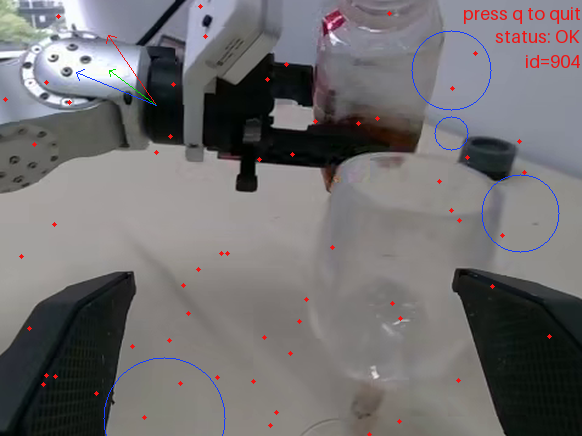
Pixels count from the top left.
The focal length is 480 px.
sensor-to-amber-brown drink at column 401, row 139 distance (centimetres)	27.0
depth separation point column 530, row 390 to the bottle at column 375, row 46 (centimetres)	15.2
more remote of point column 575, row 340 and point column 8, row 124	point column 8, row 124
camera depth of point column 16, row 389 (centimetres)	5.7
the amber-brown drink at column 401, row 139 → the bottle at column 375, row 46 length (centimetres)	5.7
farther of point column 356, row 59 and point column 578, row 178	point column 578, row 178
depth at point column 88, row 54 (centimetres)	25.0
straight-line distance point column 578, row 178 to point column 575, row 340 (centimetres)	63.9
